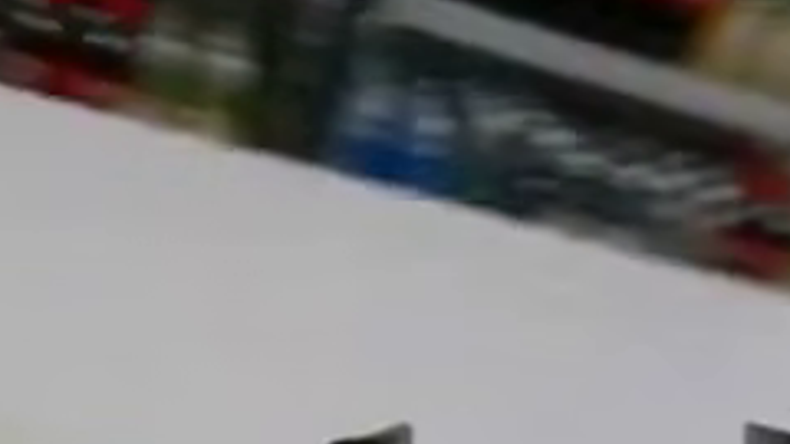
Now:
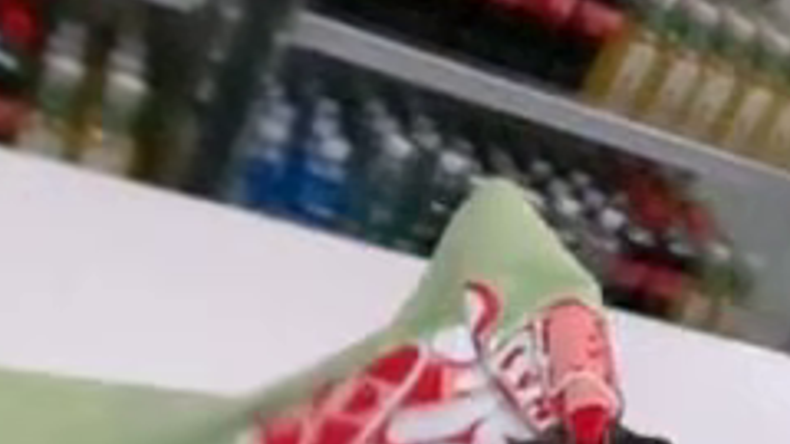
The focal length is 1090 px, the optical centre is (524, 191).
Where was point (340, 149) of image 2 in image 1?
[443, 127]
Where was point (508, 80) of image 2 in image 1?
[606, 53]
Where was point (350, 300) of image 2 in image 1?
[447, 271]
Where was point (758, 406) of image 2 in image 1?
out of view
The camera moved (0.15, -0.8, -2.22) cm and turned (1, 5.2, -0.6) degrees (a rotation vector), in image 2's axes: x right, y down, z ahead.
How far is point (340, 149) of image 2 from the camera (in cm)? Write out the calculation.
Match in image 1: (443, 127)
Lens distortion: small
Corrected for the turn = (443, 127) rotated by (-1, -5.2, 0.6) degrees = (343, 144)
Disparity in y = 144 − 149 = -5 px, too small to triangulate
Estimated depth ≈ 140.6 cm
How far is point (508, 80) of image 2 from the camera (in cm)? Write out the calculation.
Match in image 1: (606, 53)
Lens distortion: small
Corrected for the turn = (606, 53) rotated by (-1, -5.2, 0.6) degrees = (508, 73)
Disparity in y = 73 − 80 = -7 px, too small to triangulate
Estimated depth ≈ 141.5 cm
